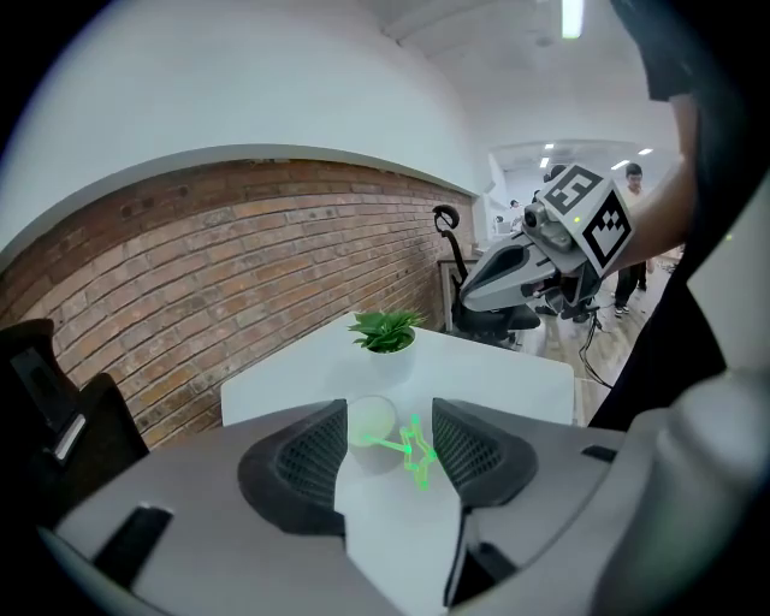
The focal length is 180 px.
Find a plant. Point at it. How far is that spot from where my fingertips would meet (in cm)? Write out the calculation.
Where the fingertips would meet: pixel (399, 392), depth ≈ 11.0 cm
Plant: pixel (386, 330), depth ≈ 36.4 cm
Ahead = object depth - fingertip depth = 36.4 - 11.0 = 25.4 cm
Right of the fingertips ≈ -0.8 cm
Down from the fingertips ≈ -1.1 cm
Straight-line distance = √(ahead² + right² + down²) = √(25.4² + (-0.8)² + (-1.1)²) = 25.4 cm
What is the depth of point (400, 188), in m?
1.05
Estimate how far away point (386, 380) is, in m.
0.38
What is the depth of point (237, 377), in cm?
49.8
